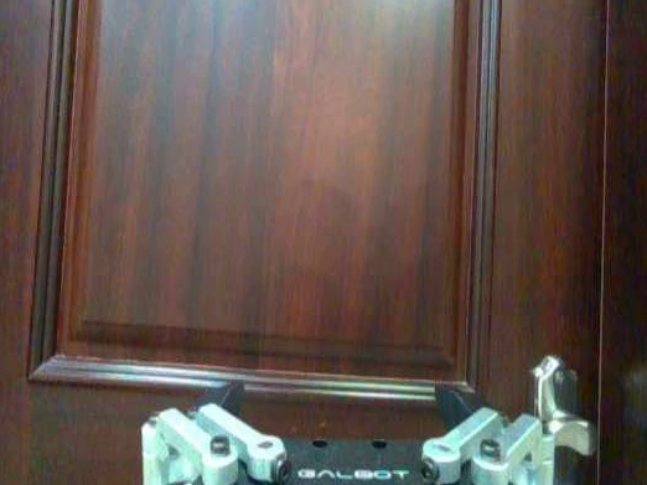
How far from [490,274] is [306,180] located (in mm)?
212

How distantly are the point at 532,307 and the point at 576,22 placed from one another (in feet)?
0.787

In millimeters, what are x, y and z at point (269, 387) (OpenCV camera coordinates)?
(-55, 112, 414)

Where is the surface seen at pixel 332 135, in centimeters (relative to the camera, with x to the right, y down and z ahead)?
(1.1, -8.7, 44.3)

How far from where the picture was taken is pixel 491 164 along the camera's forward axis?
0.443 meters

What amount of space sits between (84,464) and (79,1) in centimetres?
36.6

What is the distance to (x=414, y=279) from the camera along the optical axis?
43.5cm

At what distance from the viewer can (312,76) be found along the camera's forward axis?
446 mm

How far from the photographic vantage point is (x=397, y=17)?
17.80 inches

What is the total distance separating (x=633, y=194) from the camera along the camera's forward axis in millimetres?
401

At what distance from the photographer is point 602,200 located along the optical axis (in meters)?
0.439

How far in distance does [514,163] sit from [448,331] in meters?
0.156

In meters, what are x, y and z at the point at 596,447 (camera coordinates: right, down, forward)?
(0.258, 0.145, 0.377)

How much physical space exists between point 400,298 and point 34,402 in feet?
1.277

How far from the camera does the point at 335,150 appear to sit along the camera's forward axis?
17.40 inches

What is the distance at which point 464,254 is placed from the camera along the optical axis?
438mm

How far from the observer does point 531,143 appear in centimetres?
44.4

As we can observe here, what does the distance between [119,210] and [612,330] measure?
0.525 m
